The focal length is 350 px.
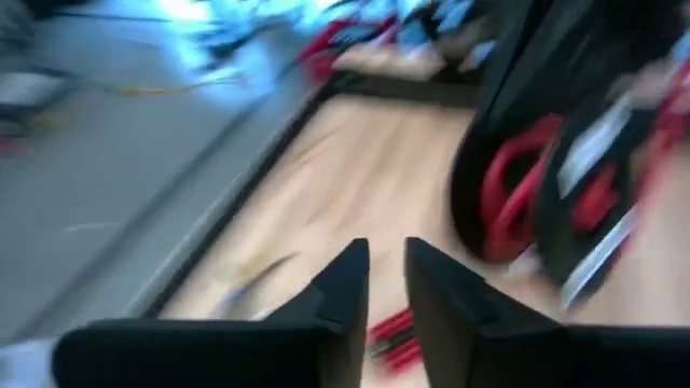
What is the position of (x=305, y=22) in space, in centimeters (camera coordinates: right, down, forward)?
(-35.8, -146.7, 290.6)

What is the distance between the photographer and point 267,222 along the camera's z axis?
1.506 ft

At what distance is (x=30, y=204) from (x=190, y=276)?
207.2cm

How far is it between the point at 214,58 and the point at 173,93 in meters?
0.492

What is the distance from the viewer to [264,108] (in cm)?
215.7

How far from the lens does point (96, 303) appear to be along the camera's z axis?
136.4 cm

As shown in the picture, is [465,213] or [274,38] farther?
[274,38]

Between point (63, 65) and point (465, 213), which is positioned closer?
point (465, 213)

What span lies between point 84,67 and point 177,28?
86.5 centimetres

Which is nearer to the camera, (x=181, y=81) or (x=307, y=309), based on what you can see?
(x=307, y=309)

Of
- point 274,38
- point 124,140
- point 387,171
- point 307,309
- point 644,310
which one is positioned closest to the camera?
point 307,309

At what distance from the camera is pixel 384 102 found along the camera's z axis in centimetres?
60.0

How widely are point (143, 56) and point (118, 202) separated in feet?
5.893

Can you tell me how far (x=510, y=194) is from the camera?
12.7cm

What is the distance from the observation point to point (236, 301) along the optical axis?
38.7 centimetres

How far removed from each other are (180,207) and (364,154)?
55.70 inches

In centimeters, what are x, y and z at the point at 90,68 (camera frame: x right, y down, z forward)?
(-219.2, -109.5, 292.9)

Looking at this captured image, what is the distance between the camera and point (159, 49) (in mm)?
3007

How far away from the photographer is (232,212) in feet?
1.526

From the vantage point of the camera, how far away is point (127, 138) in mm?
2140

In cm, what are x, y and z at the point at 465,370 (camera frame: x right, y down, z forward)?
(2.1, 3.1, 6.1)

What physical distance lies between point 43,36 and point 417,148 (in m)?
4.424

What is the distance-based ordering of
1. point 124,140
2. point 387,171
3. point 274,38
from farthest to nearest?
point 274,38, point 124,140, point 387,171
